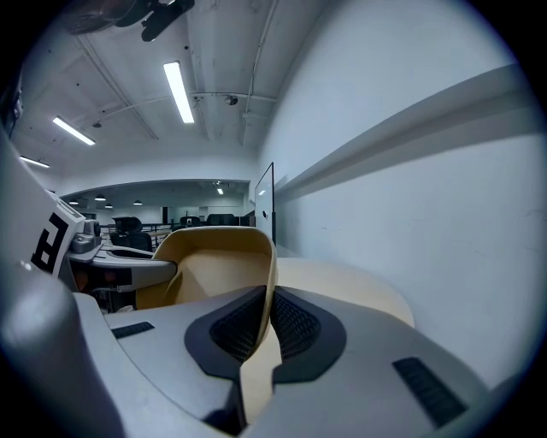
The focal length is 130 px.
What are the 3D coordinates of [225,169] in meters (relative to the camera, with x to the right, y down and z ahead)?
(-1.183, -1.260, 2.959)

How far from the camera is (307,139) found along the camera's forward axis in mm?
990

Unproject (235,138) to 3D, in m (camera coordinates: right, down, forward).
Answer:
(-0.971, -2.136, 2.931)

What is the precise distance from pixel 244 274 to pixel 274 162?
76.70 inches

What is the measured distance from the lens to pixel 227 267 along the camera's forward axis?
14.9cm

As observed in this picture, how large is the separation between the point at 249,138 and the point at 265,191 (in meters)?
2.013

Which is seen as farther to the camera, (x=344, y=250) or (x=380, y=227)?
(x=344, y=250)

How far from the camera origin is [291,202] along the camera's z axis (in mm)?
1693

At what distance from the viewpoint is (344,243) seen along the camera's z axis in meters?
0.847

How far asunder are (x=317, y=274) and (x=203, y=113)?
10.201 feet

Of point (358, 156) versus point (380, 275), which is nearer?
point (380, 275)

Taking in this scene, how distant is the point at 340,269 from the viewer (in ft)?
2.320

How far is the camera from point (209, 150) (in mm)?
2816

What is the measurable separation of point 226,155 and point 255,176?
36.71 inches

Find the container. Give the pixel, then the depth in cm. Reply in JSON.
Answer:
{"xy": [214, 261], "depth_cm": 15.3}

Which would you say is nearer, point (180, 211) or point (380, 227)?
point (380, 227)

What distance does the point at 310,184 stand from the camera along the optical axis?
1.246m

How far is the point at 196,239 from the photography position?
15.5 cm
